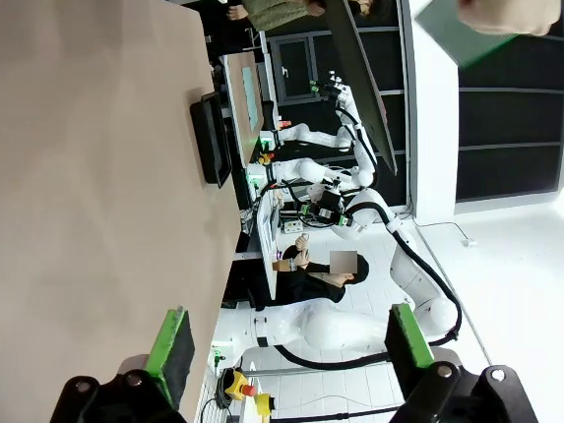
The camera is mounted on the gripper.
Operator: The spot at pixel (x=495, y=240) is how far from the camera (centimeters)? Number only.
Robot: 425.3
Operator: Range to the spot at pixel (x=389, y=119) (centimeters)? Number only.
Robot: 463.6
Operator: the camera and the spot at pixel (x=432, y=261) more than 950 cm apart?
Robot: No
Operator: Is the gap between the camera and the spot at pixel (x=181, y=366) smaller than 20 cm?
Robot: Yes
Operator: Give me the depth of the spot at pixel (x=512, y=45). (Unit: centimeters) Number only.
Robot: 389.6
